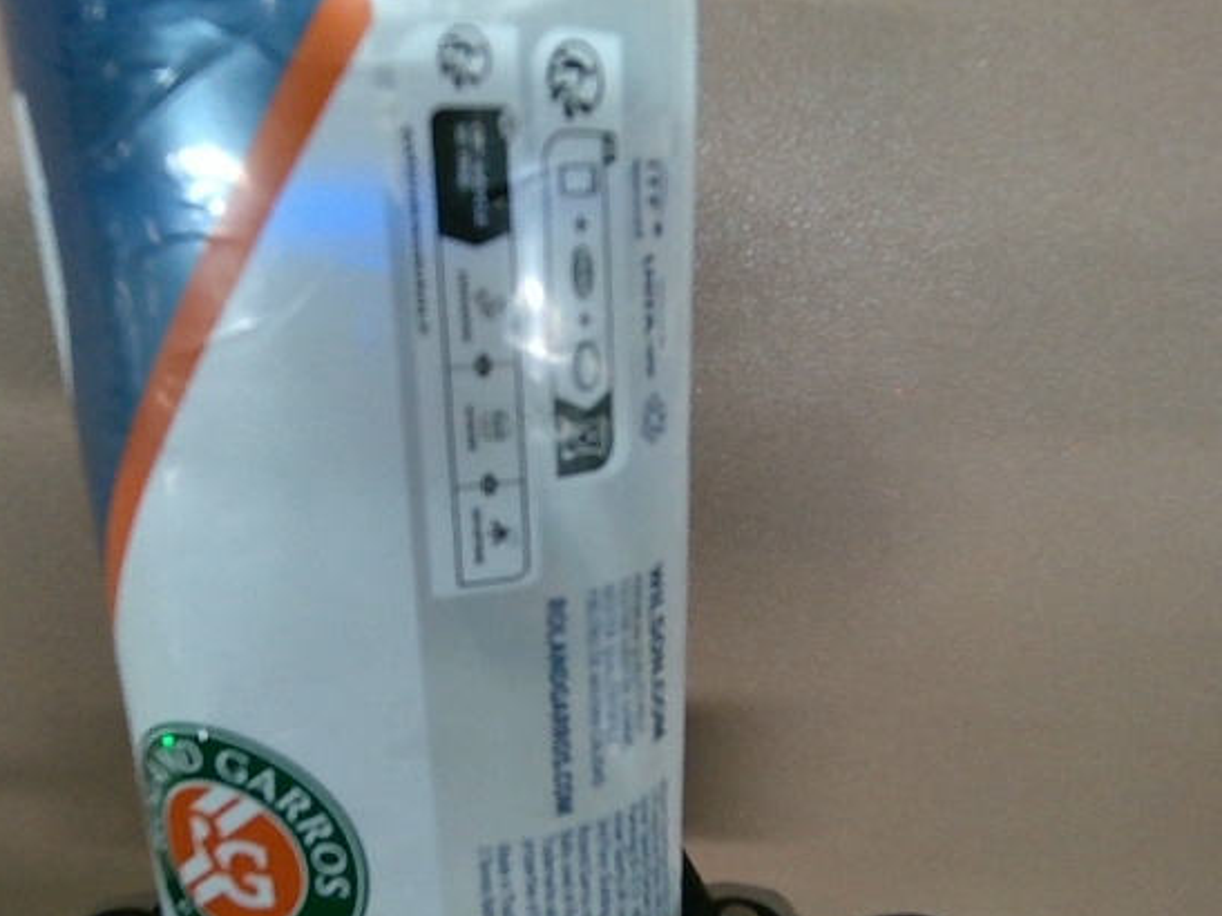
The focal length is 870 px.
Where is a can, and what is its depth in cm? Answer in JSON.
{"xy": [365, 222], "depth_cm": 7.4}
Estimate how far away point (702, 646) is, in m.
0.151
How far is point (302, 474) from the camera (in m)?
0.079
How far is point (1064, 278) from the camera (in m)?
0.134
